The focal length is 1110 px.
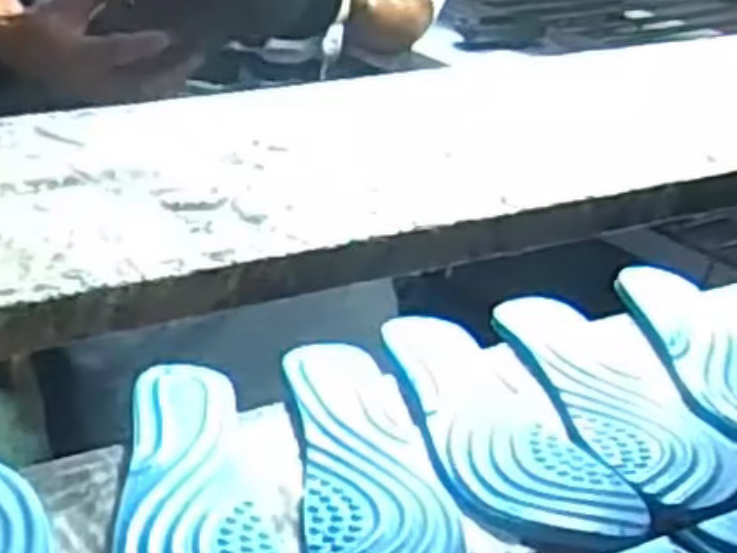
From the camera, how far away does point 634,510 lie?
60.6 centimetres

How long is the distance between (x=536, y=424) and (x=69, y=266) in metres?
0.38

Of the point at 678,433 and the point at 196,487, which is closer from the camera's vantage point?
the point at 196,487

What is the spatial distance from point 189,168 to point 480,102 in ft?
0.67

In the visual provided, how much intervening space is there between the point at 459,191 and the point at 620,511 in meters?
0.22

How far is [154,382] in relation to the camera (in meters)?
0.70

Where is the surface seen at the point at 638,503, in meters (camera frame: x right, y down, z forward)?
(0.148, 0.125, 0.611)

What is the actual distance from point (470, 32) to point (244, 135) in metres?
0.84

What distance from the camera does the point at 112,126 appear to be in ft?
1.78

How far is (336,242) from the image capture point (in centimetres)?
44.0

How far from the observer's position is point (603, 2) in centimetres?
187.5

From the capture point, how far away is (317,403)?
2.290ft

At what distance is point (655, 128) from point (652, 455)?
197mm

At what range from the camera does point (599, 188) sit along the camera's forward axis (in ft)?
1.65

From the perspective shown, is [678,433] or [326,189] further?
[678,433]

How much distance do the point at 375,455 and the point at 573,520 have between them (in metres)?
0.12

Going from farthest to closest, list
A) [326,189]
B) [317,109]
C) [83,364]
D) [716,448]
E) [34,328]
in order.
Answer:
[83,364], [716,448], [317,109], [326,189], [34,328]

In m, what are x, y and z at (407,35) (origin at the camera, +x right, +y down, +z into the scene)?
(0.040, -0.251, 1.173)

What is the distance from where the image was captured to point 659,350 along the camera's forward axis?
0.79m

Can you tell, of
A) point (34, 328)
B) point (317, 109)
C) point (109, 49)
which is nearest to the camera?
point (34, 328)

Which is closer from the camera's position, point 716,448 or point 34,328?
point 34,328

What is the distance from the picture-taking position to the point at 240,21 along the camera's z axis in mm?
823

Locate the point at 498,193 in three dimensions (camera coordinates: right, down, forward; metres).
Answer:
(0.057, -0.036, 0.494)
